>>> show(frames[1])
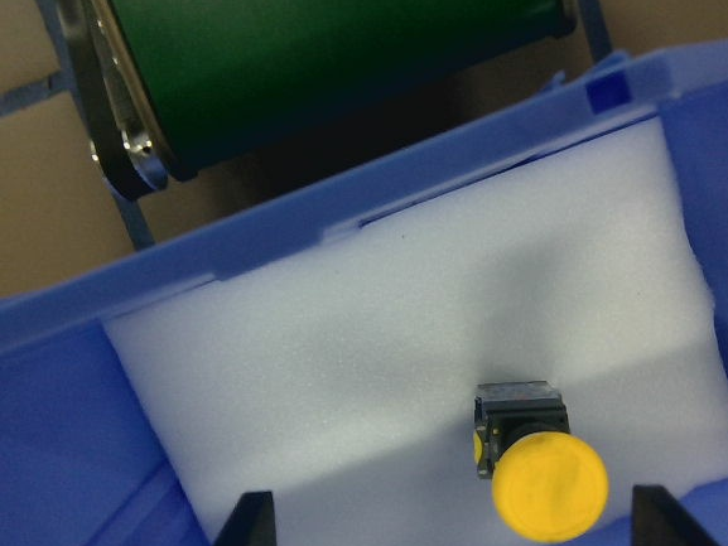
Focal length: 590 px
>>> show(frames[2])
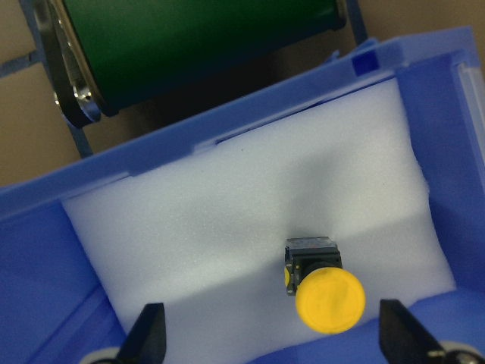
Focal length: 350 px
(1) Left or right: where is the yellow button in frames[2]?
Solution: right
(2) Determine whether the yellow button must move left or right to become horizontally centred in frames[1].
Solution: left
